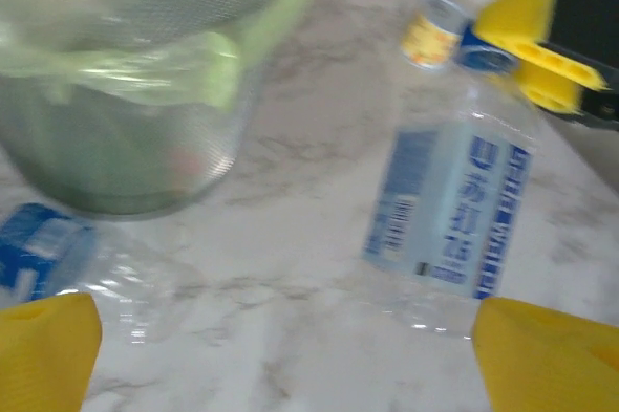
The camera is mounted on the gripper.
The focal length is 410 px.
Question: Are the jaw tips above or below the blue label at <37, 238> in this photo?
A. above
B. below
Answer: B

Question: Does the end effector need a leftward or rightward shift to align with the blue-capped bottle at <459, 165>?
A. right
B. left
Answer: A

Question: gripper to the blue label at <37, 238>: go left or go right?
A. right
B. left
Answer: B

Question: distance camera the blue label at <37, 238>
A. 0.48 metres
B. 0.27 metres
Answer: B

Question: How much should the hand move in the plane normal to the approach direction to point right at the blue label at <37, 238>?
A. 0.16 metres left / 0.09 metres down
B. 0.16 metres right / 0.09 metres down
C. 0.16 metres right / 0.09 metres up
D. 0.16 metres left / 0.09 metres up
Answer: A

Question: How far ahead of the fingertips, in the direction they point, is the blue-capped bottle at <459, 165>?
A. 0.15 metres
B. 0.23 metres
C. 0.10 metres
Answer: C

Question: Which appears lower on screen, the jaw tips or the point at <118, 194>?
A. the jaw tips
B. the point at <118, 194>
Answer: A

